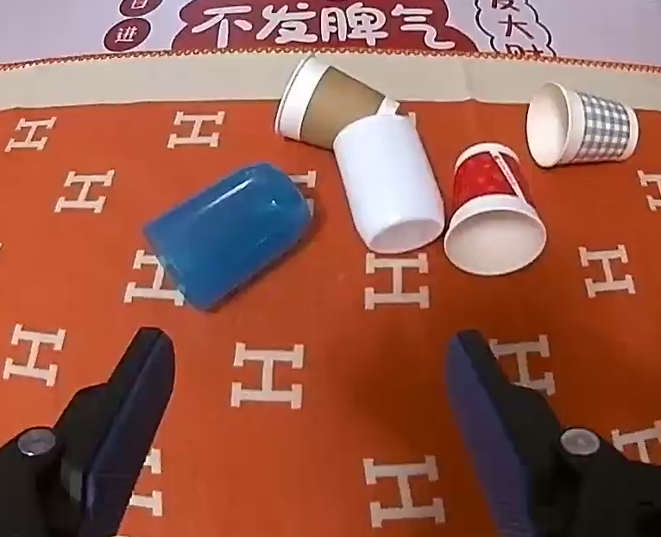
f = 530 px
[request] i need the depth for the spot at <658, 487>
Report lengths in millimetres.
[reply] Approx. 72 mm.
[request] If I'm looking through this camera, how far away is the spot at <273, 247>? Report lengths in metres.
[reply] Approx. 0.369 m.
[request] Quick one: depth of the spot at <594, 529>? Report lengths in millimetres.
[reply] Approx. 64 mm.
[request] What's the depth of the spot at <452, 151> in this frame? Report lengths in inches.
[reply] Approx. 17.7 in.
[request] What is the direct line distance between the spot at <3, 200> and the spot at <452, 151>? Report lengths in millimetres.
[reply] Approx. 409 mm.
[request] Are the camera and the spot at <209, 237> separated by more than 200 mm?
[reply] Yes.
